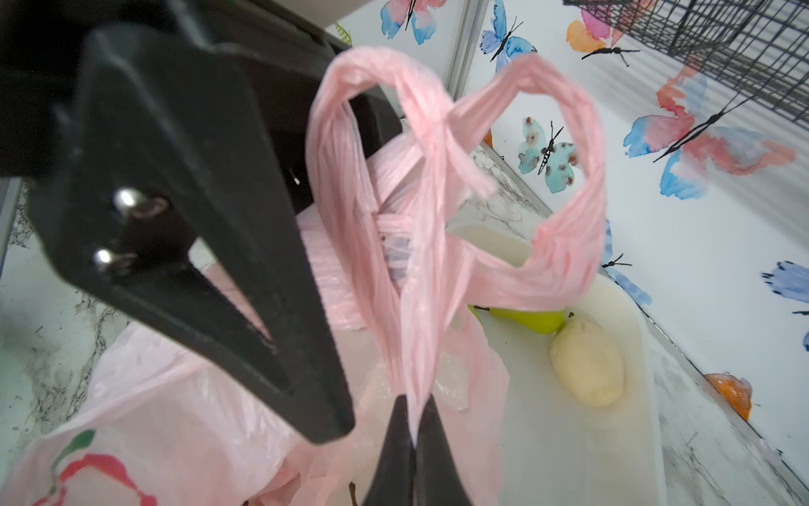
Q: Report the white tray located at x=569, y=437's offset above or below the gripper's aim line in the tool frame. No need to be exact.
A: 21 cm down
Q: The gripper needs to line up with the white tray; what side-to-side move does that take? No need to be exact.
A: 17 cm to the right
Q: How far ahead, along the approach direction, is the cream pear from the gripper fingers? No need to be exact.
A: 15 cm
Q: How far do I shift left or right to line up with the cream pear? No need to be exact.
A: 18 cm to the right
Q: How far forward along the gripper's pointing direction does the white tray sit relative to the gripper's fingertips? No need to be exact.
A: 13 cm
